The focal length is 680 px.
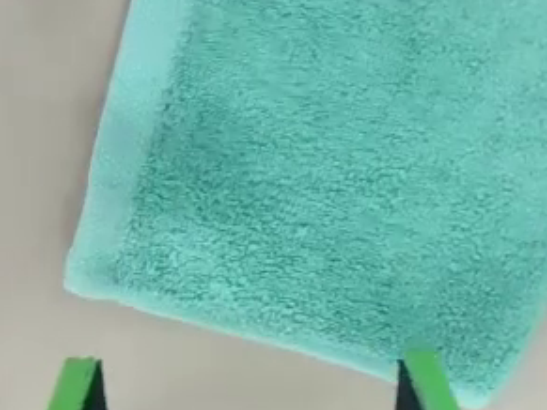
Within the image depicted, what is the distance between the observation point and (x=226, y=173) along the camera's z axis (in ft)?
0.773

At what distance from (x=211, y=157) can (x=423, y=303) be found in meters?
0.098

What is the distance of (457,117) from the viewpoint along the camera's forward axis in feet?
0.766

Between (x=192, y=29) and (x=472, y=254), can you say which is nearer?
(x=192, y=29)

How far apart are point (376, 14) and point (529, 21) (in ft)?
0.182

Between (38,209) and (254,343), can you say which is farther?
(254,343)

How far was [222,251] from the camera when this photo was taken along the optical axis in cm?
24.5

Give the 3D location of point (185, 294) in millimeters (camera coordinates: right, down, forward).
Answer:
(-33, 33, 250)

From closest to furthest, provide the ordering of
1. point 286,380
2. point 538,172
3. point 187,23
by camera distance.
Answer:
point 187,23
point 538,172
point 286,380

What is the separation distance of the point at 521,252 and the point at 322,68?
10.5 centimetres

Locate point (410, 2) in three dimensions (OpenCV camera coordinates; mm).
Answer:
(46, -68, 220)

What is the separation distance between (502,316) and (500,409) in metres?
0.047

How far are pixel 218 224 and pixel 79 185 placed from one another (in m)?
0.052

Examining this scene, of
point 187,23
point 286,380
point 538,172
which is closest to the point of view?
point 187,23

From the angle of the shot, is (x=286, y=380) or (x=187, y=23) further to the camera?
(x=286, y=380)

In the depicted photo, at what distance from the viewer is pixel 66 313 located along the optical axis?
25.1cm

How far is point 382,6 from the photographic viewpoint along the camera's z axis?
0.722ft

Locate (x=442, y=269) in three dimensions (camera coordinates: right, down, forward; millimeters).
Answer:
(64, 24, 252)

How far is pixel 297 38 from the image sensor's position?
0.728 feet

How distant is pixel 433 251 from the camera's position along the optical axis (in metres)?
0.249

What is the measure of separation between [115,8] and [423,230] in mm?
134

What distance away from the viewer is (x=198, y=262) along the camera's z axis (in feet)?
0.806

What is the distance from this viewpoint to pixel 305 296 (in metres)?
0.252
